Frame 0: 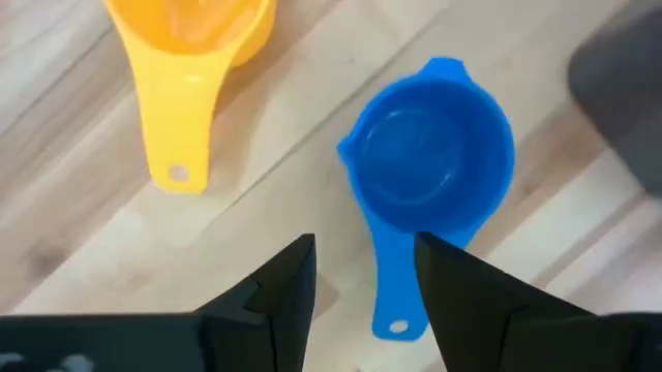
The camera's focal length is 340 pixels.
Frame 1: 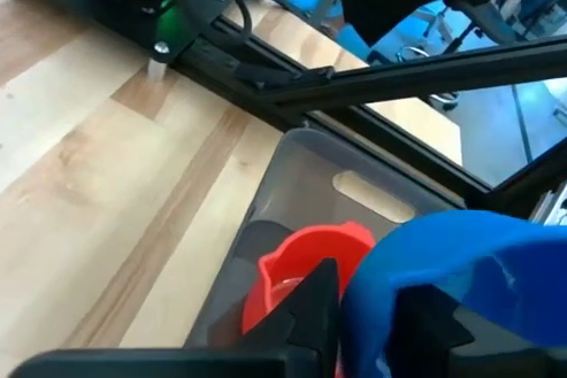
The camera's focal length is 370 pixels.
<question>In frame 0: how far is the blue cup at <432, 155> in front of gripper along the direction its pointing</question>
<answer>10.3 centimeters</answer>
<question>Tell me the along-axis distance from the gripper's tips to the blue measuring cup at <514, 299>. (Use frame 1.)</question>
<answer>0.7 centimeters</answer>
